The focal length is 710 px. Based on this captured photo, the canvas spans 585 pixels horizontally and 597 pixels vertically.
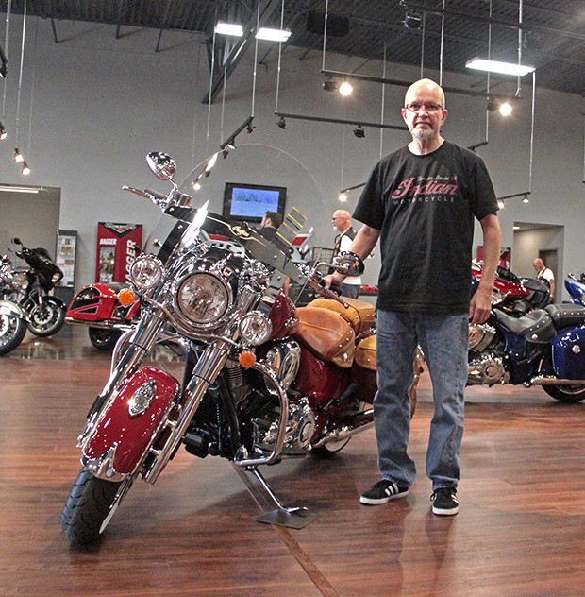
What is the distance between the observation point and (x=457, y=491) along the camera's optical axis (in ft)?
8.66

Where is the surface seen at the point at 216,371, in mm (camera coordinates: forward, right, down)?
(2010, -215, 207)

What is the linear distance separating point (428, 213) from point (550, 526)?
3.59 feet

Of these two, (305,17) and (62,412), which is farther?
(305,17)

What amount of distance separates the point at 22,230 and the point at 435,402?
13.9 meters

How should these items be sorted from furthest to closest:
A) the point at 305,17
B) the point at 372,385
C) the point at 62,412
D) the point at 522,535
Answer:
the point at 305,17 → the point at 62,412 → the point at 372,385 → the point at 522,535

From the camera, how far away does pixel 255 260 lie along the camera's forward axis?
2.10 m

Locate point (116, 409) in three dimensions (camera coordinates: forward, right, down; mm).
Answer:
(1871, -464, 293)

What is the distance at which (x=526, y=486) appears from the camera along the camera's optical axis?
277cm

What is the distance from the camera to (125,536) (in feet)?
6.64

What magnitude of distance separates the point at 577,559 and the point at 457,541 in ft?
1.10

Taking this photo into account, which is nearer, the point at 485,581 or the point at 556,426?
the point at 485,581

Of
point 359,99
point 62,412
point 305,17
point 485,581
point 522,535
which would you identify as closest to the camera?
point 485,581

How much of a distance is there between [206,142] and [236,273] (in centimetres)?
1128

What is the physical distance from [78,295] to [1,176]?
6.30 metres

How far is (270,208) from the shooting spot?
7.73 ft

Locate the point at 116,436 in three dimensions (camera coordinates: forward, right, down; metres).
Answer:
(1.83, -0.45, 0.36)

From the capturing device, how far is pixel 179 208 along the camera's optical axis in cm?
213

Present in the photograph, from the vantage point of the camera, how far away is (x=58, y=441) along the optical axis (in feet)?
10.4

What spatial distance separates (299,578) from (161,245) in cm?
105

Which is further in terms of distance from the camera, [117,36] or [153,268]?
[117,36]

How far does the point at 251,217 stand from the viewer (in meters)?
2.27

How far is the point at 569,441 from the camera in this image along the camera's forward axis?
3648 mm
